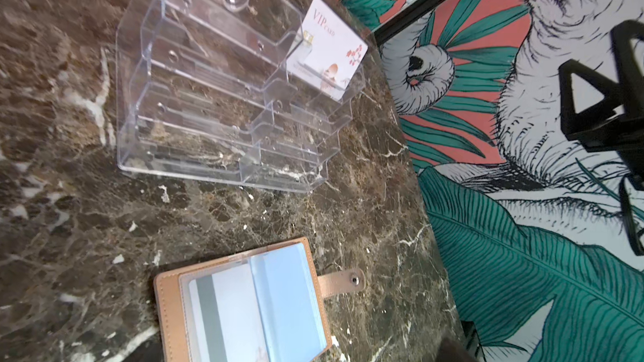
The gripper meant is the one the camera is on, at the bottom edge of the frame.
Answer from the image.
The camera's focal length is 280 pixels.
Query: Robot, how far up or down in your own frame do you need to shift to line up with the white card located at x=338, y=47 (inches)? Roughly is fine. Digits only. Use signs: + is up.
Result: +3
